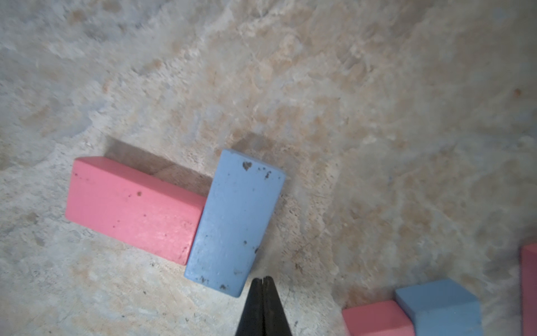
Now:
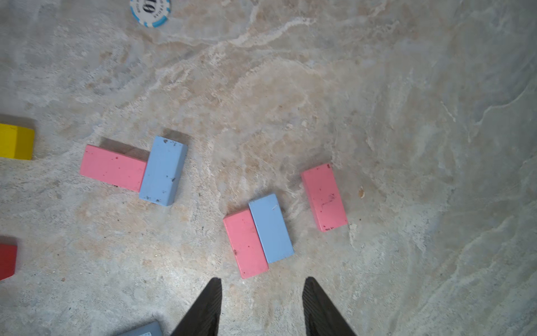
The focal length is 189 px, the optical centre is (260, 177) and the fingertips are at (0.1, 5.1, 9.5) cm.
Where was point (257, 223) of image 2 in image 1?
out of view
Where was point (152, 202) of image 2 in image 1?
[212, 286]
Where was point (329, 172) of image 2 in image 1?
out of view
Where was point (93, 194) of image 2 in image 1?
[98, 244]
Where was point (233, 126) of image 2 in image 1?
[390, 132]
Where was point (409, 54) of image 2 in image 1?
out of view
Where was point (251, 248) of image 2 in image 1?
out of view
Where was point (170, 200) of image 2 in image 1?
[245, 284]
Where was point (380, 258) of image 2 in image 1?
out of view
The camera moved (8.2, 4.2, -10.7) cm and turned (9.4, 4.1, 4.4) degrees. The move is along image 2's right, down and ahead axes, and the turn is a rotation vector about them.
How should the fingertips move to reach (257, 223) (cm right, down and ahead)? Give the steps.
Same point in image 1: out of view, so can't triangulate
Estimated depth ≈ 18.9 cm
Right of the camera ≈ -0.3 cm
Down from the camera ≈ 4.3 cm
From the fingertips = (right, down, depth) - fingertips = (-0.3, 4.3, 18.9) - (0.1, 5.1, 9.5) = (-0.4, -0.8, 9.4) cm
Between the fingers? no
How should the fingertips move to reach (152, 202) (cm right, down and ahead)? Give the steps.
Same point in image 1: (212, 286)
Lens distortion: small
Without the rotation = (212, 286) rotated by (-9.4, -4.1, -4.4) degrees = (201, 340)
Shift in y = 340 - 202 = 138 px
Pixels from centre = 340 - 177 = 163 px
Depth = (focal length × move down - pixels from centre × move ahead) / shift = (189 × 4.2 - 163 × (-10.7)) / 138 = (793.8 - (-1744.1)) / 138 = 2537.9 / 138 = 18.4 cm
Right of the camera ≈ -10.6 cm
Down from the camera ≈ 2.2 cm
From the fingertips = (right, down, depth) - fingertips = (-10.6, 2.2, 18.4) - (0.1, 5.1, 9.5) = (-10.7, -2.9, 8.9) cm
Between the fingers? no
